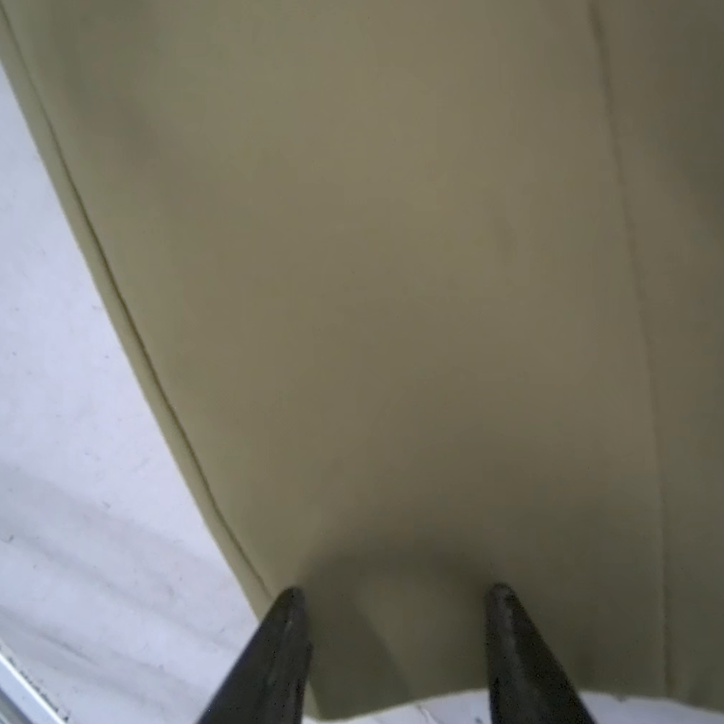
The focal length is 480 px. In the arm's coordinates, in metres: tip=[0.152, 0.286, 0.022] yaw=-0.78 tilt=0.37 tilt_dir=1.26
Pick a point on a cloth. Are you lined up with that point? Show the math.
Cloth: pixel (588, 225)
Spot straight below the gripper: (406, 588)
Error right in the image ≈ 0.034 m
Error up in the image ≈ 0.070 m
Image right, in the arm's axes = (cos(yaw), sin(yaw)) = (cos(-0.78), sin(-0.78)) = (0.711, -0.703)
Image up, in the arm's axes = (-sin(yaw), cos(yaw)) = (0.703, 0.711)
Move = error right * image right + error up * image up = 0.034 * (0.711, -0.703) + 0.070 * (0.703, 0.711) = (0.073, 0.026) m
Target = tip + move = (0.152, 0.286) + (0.073, 0.026) = (0.225, 0.312) m
Length of the move = sqrt(0.073^2 + 0.026^2) = 0.077 m
Lined up (within 0.02 m)? 0.077 >= 0.02, so no
